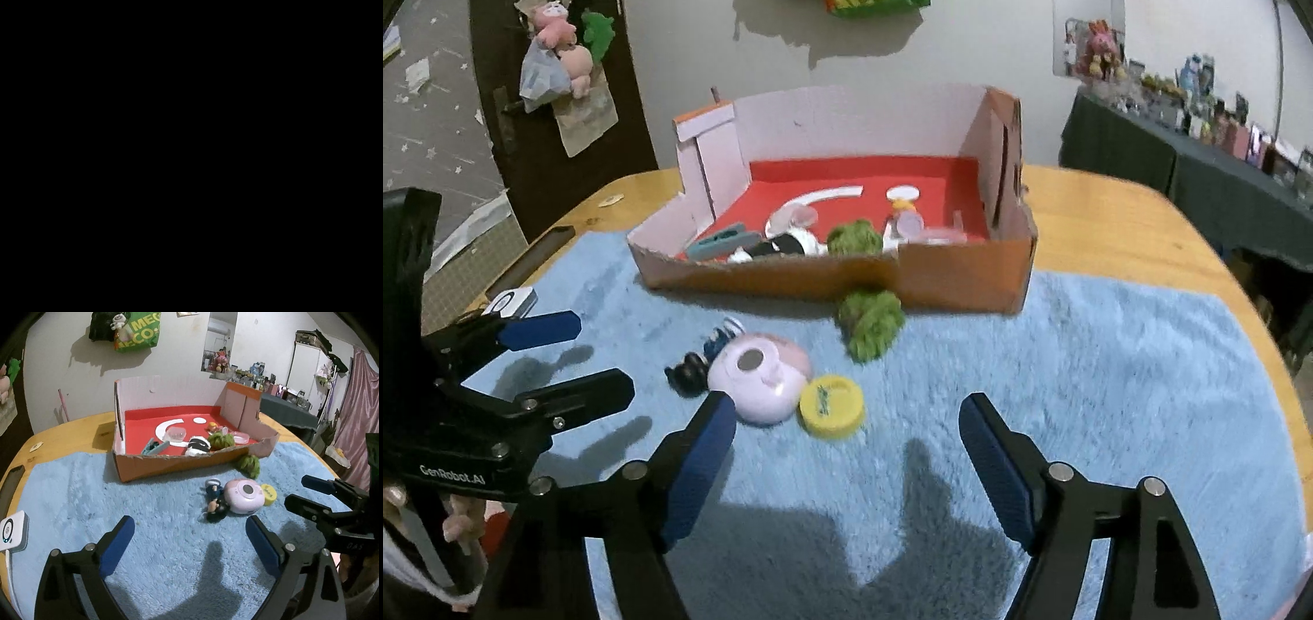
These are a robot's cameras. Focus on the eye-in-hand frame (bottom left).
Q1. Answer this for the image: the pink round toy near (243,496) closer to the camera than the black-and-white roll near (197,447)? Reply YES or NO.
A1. YES

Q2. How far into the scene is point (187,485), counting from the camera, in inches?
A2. around 7 in

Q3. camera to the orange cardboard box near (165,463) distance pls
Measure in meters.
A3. around 0.16 m

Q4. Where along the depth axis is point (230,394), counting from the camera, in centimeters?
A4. around 32 cm

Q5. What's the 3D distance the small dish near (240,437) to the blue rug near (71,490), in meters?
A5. around 0.31 m

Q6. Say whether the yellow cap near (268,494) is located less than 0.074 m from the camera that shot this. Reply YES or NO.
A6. NO

